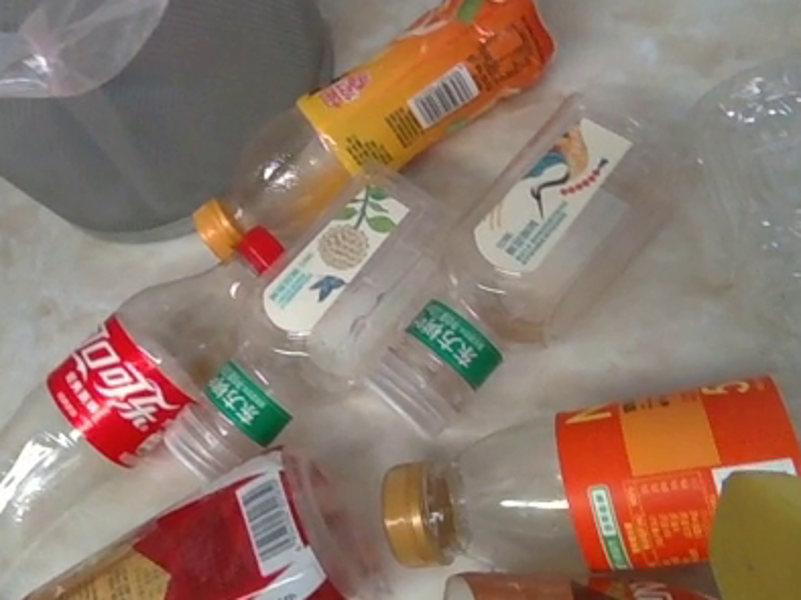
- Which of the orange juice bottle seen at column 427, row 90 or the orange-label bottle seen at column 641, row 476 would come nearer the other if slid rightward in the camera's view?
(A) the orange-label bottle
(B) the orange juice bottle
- (B)
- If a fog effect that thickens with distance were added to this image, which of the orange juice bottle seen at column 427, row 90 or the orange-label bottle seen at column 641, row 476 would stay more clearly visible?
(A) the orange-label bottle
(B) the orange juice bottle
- (A)
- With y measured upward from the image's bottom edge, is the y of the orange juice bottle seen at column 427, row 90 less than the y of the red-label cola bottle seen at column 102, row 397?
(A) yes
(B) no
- (B)
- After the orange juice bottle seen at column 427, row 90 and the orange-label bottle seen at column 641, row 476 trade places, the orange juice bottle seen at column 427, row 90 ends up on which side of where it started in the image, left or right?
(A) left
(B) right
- (B)
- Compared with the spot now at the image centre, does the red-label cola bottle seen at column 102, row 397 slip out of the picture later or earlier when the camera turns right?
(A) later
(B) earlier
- (B)
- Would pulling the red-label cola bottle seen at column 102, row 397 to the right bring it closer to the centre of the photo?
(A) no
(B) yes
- (B)
